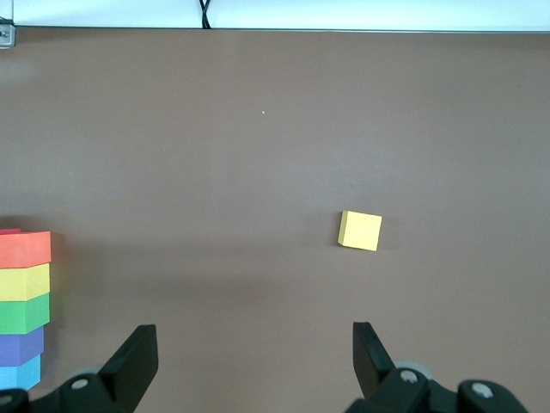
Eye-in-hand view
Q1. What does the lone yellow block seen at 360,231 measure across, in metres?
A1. 0.069

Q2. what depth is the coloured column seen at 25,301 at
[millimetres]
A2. 604

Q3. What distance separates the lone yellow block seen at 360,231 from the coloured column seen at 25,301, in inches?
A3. 24.5

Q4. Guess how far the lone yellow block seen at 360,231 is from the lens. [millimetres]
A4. 587

